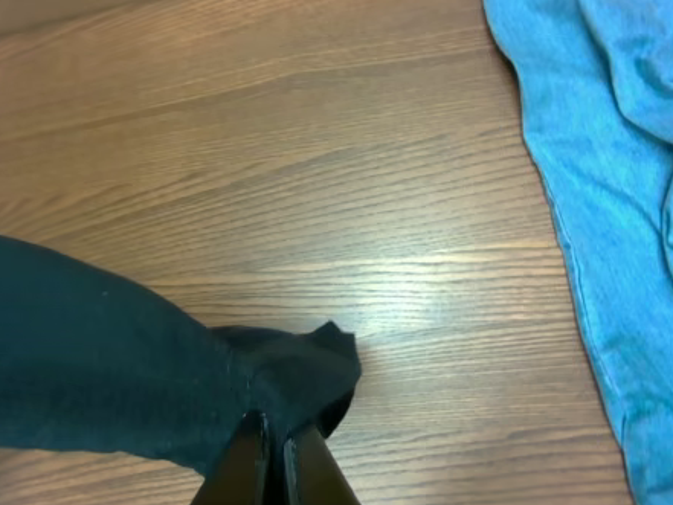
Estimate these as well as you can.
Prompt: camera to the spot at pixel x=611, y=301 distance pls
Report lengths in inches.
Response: approx. 17.3 in

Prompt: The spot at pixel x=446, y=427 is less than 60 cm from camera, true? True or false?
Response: true

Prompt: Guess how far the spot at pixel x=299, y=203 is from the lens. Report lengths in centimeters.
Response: approx. 52.0 cm

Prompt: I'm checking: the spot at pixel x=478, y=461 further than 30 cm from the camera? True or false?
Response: true

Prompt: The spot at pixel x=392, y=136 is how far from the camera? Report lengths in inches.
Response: approx. 20.6 in

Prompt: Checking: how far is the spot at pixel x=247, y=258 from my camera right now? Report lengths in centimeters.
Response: approx. 51.4 cm

